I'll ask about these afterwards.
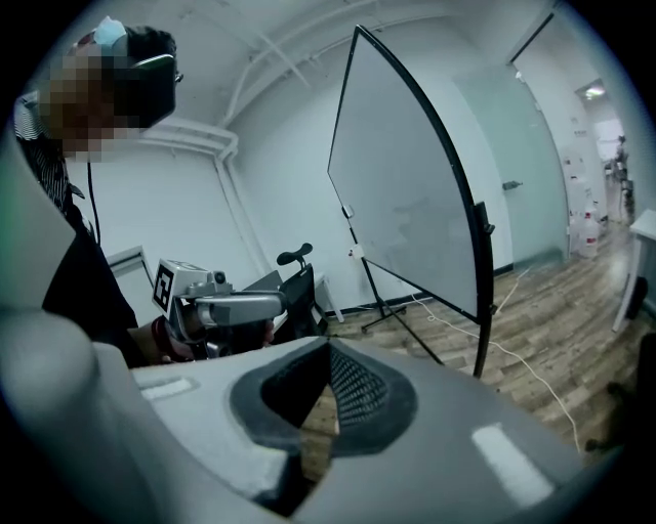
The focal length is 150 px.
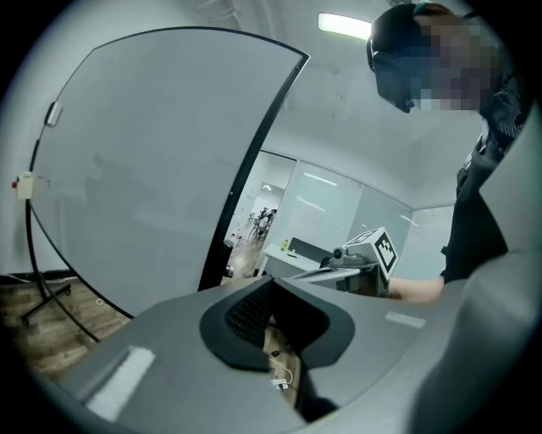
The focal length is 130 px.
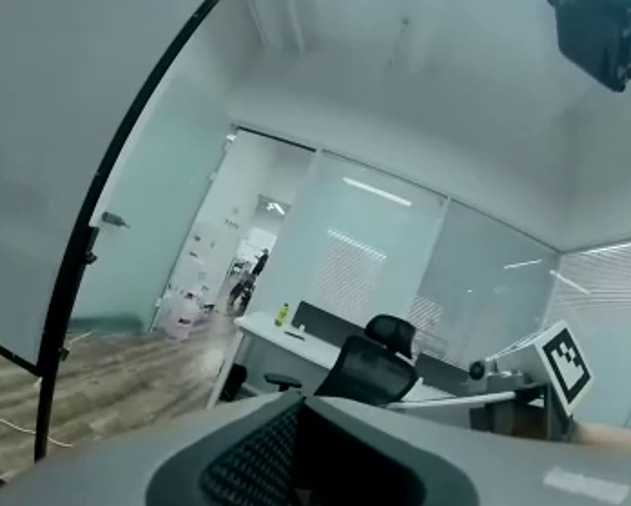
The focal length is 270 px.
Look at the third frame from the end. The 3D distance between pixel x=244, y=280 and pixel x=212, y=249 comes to 1.8 ft.
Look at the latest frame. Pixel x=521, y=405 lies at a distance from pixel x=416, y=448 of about 0.6 ft.
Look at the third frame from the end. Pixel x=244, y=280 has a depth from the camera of 6.0 ft.
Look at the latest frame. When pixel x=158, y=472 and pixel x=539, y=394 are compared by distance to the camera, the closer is pixel x=158, y=472.
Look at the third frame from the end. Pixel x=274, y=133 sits 5.7 ft from the camera.
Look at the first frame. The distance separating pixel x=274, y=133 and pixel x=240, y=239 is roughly 5.1 ft.
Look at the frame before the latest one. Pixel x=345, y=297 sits 0.2 ft from the camera.
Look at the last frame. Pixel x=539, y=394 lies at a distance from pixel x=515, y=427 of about 0.1 ft.
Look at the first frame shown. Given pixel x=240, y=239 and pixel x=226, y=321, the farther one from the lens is pixel x=240, y=239.
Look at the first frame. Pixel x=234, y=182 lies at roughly 6.4 ft from the camera.
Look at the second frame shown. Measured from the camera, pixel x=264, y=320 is 0.3 ft away.
